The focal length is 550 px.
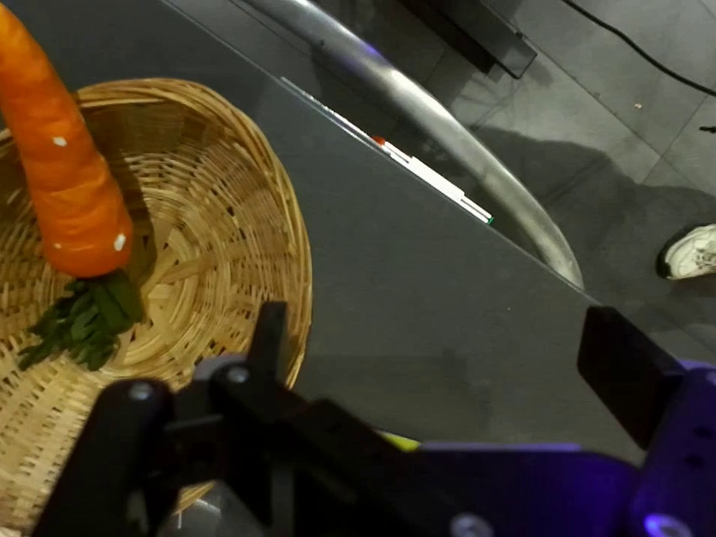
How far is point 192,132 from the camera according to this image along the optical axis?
24.6 cm

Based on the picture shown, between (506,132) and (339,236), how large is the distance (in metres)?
1.173

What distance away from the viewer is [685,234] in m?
1.566

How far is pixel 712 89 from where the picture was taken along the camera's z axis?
146.9 centimetres

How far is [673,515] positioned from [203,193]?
0.834ft

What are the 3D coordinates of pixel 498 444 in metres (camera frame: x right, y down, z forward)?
(0.101, 0.127, 0.398)

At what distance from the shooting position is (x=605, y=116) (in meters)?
1.435

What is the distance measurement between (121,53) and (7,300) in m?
0.139

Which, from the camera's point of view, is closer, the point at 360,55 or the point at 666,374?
the point at 666,374

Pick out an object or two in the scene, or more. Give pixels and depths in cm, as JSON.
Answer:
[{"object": "basket", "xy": [279, 216], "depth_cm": 25.6}]

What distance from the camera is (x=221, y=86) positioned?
0.286 meters

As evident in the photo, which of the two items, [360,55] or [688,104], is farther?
[688,104]

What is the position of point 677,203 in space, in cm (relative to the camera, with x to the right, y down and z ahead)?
(88.5, -17.9, 155.4)

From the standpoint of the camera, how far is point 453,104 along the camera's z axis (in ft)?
4.371

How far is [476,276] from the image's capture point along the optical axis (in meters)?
0.352

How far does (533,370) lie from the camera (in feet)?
1.271

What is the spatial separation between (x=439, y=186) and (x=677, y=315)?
1.628m

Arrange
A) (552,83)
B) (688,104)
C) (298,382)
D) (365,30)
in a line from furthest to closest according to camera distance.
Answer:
(688,104) → (552,83) → (365,30) → (298,382)
